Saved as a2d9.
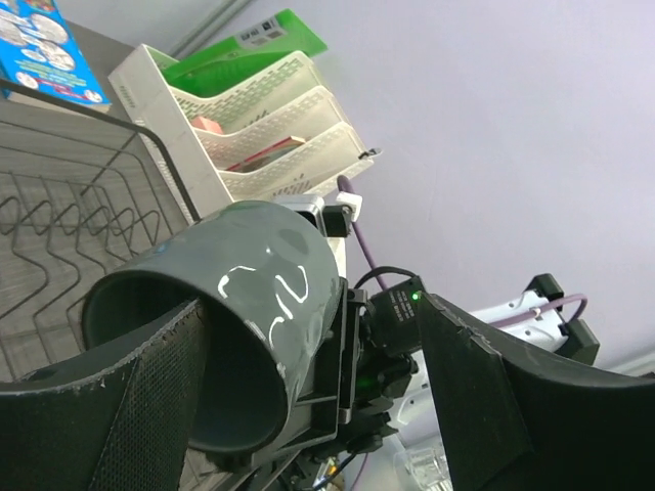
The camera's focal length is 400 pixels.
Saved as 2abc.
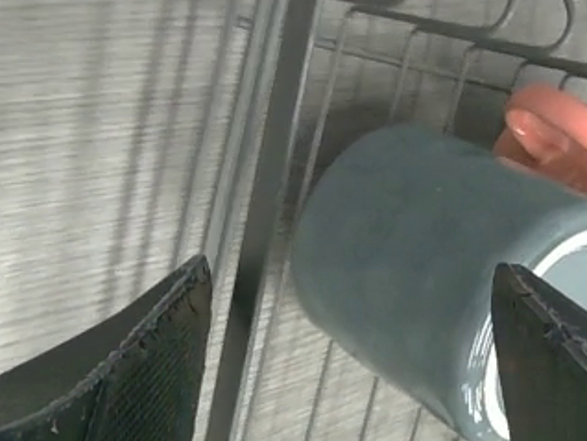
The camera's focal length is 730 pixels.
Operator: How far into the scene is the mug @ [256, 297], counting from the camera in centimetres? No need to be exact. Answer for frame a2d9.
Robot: 14 centimetres
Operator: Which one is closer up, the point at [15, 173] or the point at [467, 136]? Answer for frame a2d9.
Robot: The point at [15, 173]
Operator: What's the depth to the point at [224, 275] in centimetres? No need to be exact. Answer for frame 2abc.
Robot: 28 centimetres
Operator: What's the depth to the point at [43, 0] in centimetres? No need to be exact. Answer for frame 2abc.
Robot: 22 centimetres
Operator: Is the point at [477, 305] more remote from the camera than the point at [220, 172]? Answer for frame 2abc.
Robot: No
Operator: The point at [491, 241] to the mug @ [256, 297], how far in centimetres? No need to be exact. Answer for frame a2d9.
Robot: 71 centimetres
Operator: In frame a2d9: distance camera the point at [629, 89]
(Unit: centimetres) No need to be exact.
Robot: 67 centimetres
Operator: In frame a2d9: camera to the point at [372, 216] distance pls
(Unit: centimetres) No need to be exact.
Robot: 83 centimetres
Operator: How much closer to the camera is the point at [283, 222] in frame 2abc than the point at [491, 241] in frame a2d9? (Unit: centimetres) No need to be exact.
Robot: 48 centimetres
